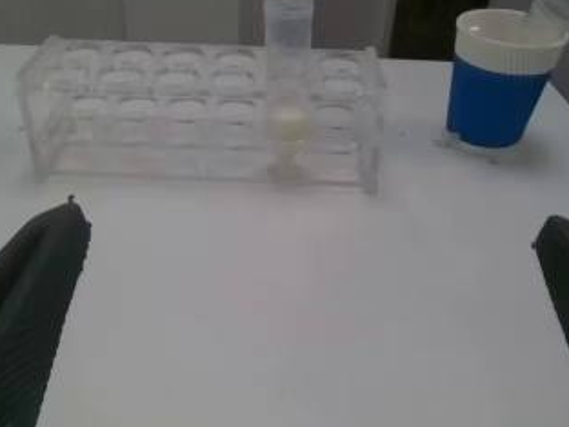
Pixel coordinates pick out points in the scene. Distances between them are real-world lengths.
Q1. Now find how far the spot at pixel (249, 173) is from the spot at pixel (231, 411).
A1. They're about 19.6 cm apart.

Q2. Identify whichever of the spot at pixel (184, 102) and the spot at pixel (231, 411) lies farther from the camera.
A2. That's the spot at pixel (184, 102).

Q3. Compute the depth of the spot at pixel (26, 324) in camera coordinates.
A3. Roughly 9.2 cm.

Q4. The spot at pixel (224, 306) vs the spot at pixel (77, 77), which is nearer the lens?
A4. Closer: the spot at pixel (224, 306)

